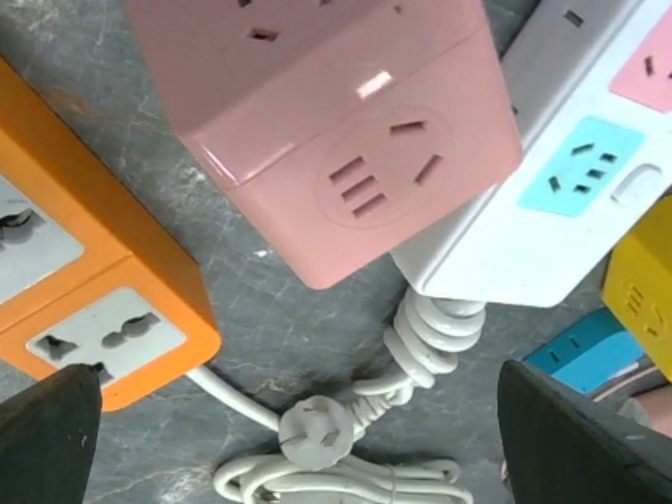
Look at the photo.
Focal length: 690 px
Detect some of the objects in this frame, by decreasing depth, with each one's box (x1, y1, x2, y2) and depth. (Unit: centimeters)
blue plastic block: [525, 309, 643, 395]; 35.4 cm
white plug adapter: [278, 395, 357, 470]; 29.7 cm
blue plastic block: [518, 117, 645, 218]; 21.1 cm

